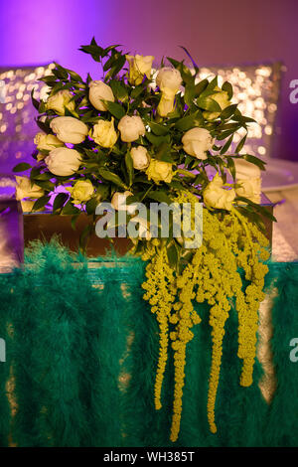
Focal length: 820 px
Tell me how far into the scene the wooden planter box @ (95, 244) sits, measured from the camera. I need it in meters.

approx. 1.45 m

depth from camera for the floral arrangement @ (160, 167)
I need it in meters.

approx. 1.19 m

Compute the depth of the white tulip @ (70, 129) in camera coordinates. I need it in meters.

approx. 1.21 m

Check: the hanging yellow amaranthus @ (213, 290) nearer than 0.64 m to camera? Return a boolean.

false

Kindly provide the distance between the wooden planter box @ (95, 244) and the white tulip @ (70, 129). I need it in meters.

approx. 0.30 m

